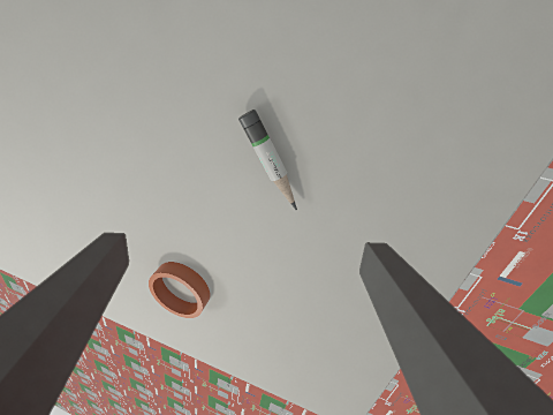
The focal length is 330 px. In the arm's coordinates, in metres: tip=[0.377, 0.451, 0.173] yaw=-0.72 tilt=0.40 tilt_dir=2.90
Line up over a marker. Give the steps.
Marker: at (266, 152)
Going straight down, the gripper lands at: (347, 81)
Offset right in the image ≈ -0.058 m
Offset up in the image ≈ -0.067 m
Image right, in the arm's axes = (cos(yaw), sin(yaw)) = (cos(-0.72), sin(-0.72)) = (0.752, -0.659)
Image up, in the arm's axes = (-sin(yaw), cos(yaw)) = (0.659, 0.752)
Move = offset right · image right + offset up · image up = -0.058 · (0.752, -0.659) + (-0.067) · (0.659, 0.752) = (-0.088, -0.012) m
Target = tip + move = (0.377, 0.451) + (-0.088, -0.012) = (0.289, 0.439) m
Length of the move = √((-0.088)² + (-0.012)²) = 0.089 m
Lined up to begin with (within 0.02 m)? 0.089 ≥ 0.02, so no
